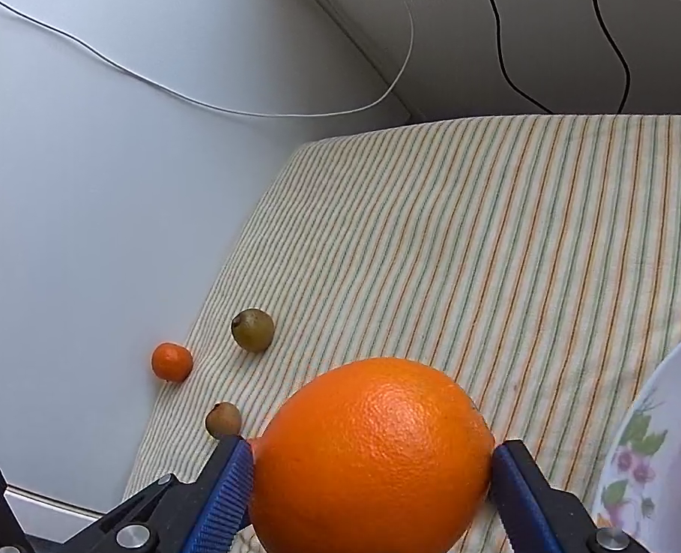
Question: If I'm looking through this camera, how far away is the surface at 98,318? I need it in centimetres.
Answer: Estimated at 38.7 centimetres.

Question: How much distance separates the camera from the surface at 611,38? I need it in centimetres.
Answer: Around 33.2 centimetres.

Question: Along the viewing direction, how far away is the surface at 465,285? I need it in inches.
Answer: The depth is 10.3 inches.

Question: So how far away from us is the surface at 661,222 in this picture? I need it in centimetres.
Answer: Estimated at 20.0 centimetres.

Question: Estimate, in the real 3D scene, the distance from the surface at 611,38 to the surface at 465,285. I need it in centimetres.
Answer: Best guess: 29.7 centimetres.

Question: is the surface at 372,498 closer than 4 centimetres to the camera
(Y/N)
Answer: N.

